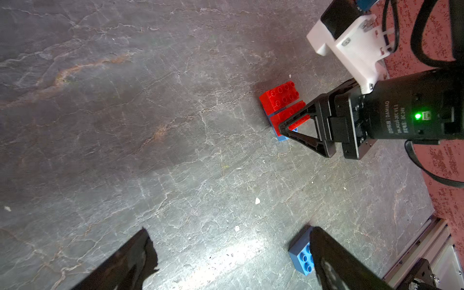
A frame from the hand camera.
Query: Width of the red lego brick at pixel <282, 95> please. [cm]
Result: approximately 3.2 cm
